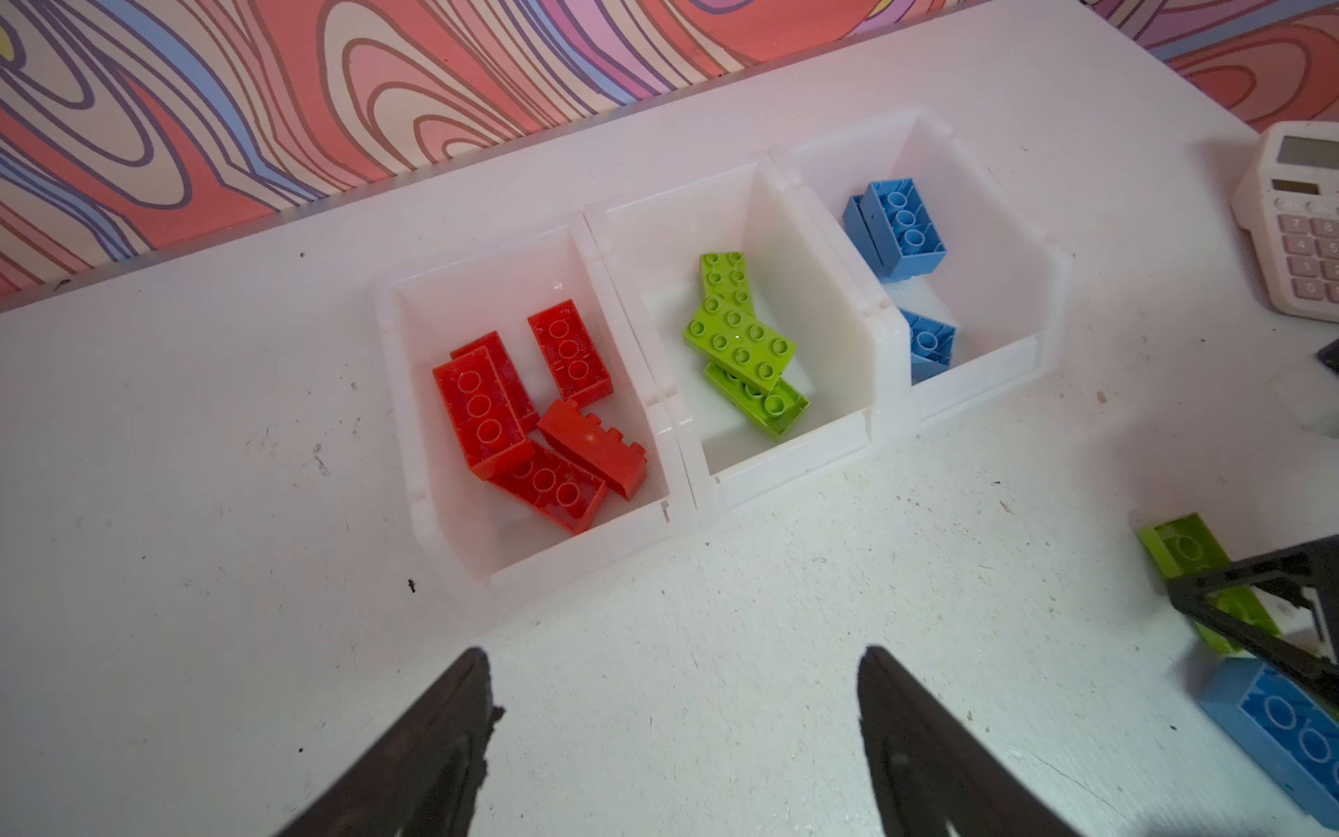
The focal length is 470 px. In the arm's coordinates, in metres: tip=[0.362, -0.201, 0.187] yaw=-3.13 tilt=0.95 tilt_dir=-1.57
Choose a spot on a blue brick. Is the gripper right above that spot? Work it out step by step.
Blue brick: pixel (932, 335)
Where the gripper would land: (666, 676)
Gap right in the picture ≈ 0.173 m
Gap up in the picture ≈ 0.180 m
Picture right, in the arm's axes = (cos(yaw), sin(yaw)) = (cos(-3.13), sin(-3.13)) = (-1.000, -0.012)
Picture up, in the arm's axes = (-sin(yaw), cos(yaw)) = (0.012, -1.000)
Move = gap right · picture right + gap up · picture up = 0.173 · (-1.000, -0.012) + 0.180 · (0.012, -1.000) = (-0.171, -0.182) m
New position = tip + move = (0.362, -0.201) + (-0.171, -0.182) = (0.191, -0.383) m
Distance to move = √((-0.171)² + (-0.182)²) = 0.250 m
Lined up (within 0.02 m)? 0.250 ≥ 0.02, so no
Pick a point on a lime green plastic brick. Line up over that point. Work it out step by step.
Lime green plastic brick: pixel (1183, 547)
Where the gripper would land: (666, 676)
Gap right in the picture ≈ 0.297 m
Gap up in the picture ≈ 0.057 m
Picture right, in the arm's axes = (cos(yaw), sin(yaw)) = (cos(-3.13), sin(-3.13)) = (-1.000, -0.012)
Picture up, in the arm's axes = (-sin(yaw), cos(yaw)) = (0.012, -1.000)
Move = gap right · picture right + gap up · picture up = 0.297 · (-1.000, -0.012) + 0.057 · (0.012, -1.000) = (-0.296, -0.061) m
New position = tip + move = (0.362, -0.201) + (-0.296, -0.061) = (0.066, -0.262) m
Distance to move = √((-0.296)² + (-0.061)²) = 0.302 m
Lined up before moving (within 0.02 m)? 0.302 ≥ 0.02, so no
